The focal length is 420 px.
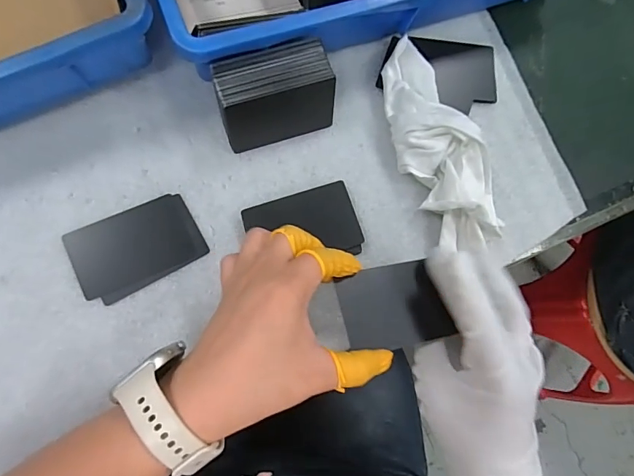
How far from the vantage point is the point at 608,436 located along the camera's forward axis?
3.544ft

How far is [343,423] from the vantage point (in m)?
0.422

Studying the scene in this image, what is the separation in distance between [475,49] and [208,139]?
25.2 centimetres

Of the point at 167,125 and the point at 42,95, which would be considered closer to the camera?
the point at 42,95

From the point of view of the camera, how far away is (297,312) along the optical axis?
226 millimetres

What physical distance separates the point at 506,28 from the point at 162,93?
1.042 feet

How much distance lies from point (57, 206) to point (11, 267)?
53mm

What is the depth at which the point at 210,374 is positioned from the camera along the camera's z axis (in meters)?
0.215

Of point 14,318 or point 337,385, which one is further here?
point 14,318

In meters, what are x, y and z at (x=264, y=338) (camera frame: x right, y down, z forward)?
(-0.027, 0.052, 0.218)

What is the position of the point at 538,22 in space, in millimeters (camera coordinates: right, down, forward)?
(208, -202, 404)

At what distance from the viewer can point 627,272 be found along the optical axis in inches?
24.00

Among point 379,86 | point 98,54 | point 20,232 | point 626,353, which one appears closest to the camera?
point 98,54

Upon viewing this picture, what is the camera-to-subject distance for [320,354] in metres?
0.233

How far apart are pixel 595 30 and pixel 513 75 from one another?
10.7cm

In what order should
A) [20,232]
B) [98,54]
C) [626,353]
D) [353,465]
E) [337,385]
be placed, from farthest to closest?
1. [626,353]
2. [353,465]
3. [20,232]
4. [98,54]
5. [337,385]

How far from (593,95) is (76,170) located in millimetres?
456

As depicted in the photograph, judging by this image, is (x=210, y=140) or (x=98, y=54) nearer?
(x=98, y=54)

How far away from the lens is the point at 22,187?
30.9 centimetres

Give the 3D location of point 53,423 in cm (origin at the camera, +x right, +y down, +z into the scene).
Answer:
(-18.2, 12.9, 28.7)

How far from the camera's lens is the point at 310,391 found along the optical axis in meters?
0.228

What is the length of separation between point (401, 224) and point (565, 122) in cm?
18.4

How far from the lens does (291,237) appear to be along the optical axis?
26.1cm
